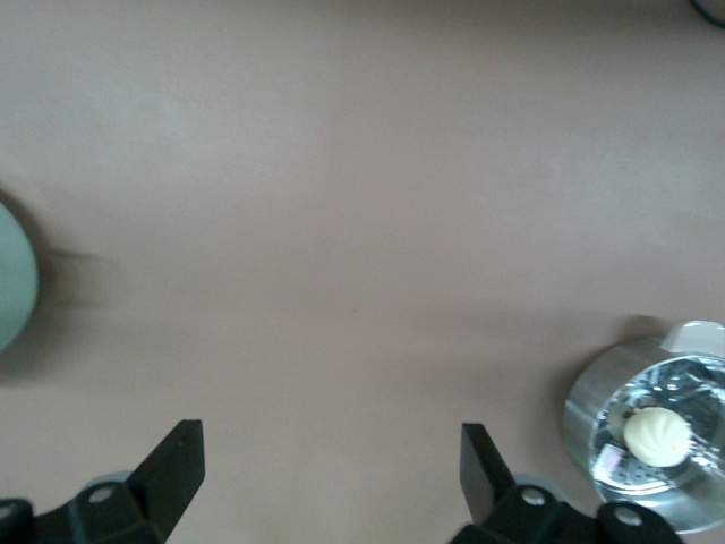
**I'd like the distance from the camera to the perforated steel basket @ (651, 435). [cm] Round it. Leave out the unit.**
58

**Say the depth of the surface at (43, 380). [cm] Round it. Leave out the unit.**
59

**How far is the surface at (57, 151) from the perforated steel basket @ (651, 435) in cm? Round it. Leave out the unit.**
85

**I'd like the distance from the camera to the surface at (587, 65). [cm] Round it. Leave out the unit.**
54

**Find the distance between the surface at (536, 127) and the camera. [cm] Round it. Leave out the unit.**
55

**Tell me how far into the scene the surface at (136, 231) sits, measured from the camera. [cm] Round it. Leave out the unit.**
56

**Who's farther from the camera here, the surface at (57, 151) or the surface at (475, 511)?**
surface at (57, 151)

**What's the depth to the surface at (556, 398) in cm? Round it. Leave out the unit.**
61

